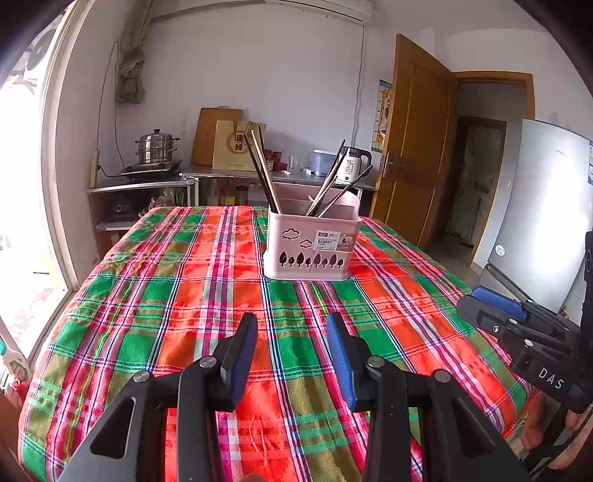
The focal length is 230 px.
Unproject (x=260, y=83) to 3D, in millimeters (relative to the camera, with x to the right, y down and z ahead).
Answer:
(-245, -1286, 1282)

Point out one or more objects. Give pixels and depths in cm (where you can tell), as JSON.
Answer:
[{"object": "wooden cutting board", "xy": [211, 134]}, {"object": "pink utensil basket", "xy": [311, 245], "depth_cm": 35.6}, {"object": "stacked steamer pot", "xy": [156, 148], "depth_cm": 107.8}]

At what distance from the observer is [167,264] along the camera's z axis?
13.82 inches

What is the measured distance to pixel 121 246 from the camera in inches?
14.90

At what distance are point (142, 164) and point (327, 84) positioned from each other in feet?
4.718

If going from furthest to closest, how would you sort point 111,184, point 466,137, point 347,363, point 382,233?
point 466,137
point 111,184
point 382,233
point 347,363

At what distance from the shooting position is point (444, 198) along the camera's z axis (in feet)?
8.814

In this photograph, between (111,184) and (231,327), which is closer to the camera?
(231,327)

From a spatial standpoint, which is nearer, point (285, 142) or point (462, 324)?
point (462, 324)

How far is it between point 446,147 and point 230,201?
182.4 cm

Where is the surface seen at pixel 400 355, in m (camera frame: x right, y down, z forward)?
(0.136, 0.123, 0.251)

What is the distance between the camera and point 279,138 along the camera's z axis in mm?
1526

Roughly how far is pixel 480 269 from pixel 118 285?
10.634 feet

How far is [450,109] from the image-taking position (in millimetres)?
1254

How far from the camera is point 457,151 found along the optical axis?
2356 millimetres

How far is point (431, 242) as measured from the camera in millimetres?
2834

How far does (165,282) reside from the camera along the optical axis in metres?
0.312

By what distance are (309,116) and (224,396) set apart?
5.965ft
